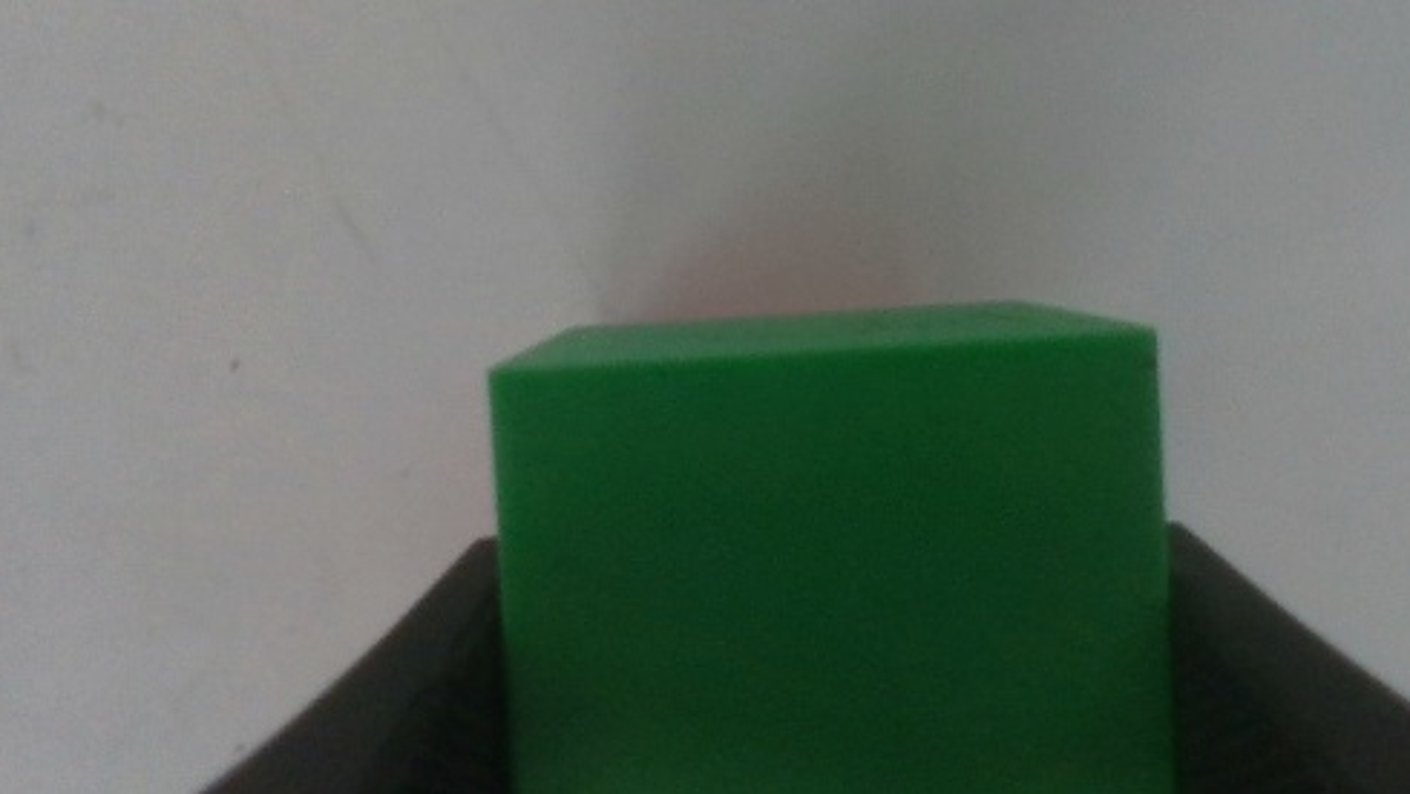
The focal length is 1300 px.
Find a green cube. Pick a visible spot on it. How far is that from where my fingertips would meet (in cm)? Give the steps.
Where the fingertips would meet: pixel (833, 650), depth ≈ 11.9 cm
Green cube: pixel (833, 553), depth ≈ 10.6 cm
Forward = object depth - fingertip depth = 10.6 - 11.9 = -1.3 cm
Right of the fingertips ≈ -0.1 cm
Down from the fingertips ≈ -1.1 cm
Distance = √(forward² + right² + down²) = √((-1.3)² + (-0.1)² + (-1.1)²) = 1.7 cm
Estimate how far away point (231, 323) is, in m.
0.189
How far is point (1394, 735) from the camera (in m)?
0.082
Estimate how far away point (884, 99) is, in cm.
19.9
